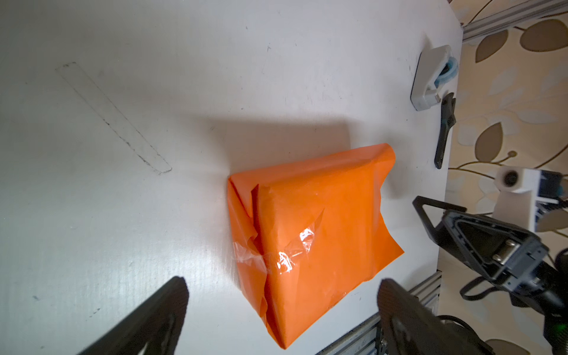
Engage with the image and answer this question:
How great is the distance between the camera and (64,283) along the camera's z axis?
0.459 feet

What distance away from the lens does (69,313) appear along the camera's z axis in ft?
0.47

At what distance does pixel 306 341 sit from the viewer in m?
0.29

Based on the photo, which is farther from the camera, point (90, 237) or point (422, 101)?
point (422, 101)

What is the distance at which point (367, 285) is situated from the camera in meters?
0.38

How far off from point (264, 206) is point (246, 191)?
0.02 meters

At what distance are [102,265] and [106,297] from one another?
0.02m

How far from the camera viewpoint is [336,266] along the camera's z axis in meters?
0.20

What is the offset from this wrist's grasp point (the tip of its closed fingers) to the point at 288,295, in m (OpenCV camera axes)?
(0.004, 0.043, 0.072)

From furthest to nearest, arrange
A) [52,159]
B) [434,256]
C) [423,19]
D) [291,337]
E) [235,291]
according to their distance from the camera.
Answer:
[434,256] > [423,19] > [235,291] > [291,337] > [52,159]

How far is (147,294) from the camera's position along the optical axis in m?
0.17

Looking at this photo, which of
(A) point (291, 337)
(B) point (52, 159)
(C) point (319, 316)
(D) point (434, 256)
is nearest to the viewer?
(B) point (52, 159)

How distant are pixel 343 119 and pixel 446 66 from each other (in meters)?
0.30

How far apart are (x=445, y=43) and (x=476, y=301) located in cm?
70.3

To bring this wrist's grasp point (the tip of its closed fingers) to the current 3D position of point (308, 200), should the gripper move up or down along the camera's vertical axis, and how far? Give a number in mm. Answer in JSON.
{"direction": "up", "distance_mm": 32}

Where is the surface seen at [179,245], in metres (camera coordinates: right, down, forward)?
(-0.095, 0.059, 0.182)

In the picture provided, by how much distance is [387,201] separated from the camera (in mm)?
402

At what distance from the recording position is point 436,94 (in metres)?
0.40

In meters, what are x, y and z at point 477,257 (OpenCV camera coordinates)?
(0.246, 0.095, 0.249)

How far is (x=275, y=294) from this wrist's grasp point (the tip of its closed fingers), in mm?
79

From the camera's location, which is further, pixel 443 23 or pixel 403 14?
pixel 443 23

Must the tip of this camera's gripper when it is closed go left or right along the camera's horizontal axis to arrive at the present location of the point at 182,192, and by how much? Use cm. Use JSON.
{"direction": "left", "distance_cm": 9.1}

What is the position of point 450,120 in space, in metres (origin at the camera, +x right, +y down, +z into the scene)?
(0.460, -0.146, 0.542)

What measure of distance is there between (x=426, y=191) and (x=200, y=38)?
58.7 cm

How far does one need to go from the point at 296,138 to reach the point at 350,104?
0.394ft

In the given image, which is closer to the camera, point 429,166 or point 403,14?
point 403,14

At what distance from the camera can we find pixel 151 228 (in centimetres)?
16.8
